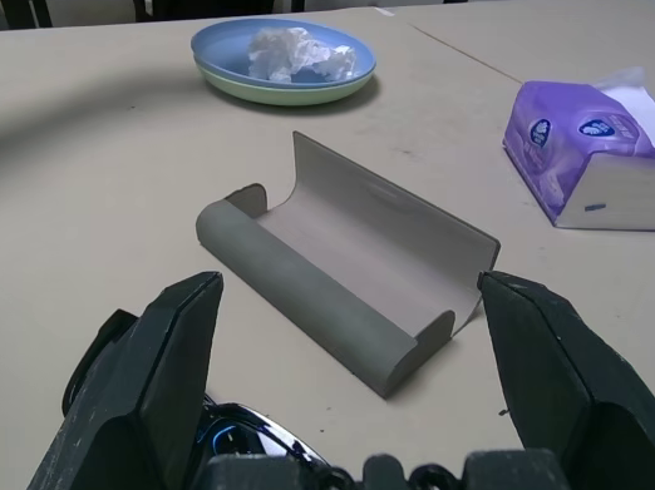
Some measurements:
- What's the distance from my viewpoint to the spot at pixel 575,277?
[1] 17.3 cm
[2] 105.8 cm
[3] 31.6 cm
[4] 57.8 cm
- 3
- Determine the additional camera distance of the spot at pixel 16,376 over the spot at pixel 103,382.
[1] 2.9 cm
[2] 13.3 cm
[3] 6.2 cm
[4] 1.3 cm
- 2
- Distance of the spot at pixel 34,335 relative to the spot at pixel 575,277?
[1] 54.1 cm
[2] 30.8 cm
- 2
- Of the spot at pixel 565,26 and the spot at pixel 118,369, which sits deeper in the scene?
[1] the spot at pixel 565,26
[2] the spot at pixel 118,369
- 1
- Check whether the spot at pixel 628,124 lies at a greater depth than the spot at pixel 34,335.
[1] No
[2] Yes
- 2
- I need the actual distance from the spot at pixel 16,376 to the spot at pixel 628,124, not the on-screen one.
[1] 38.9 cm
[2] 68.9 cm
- 1
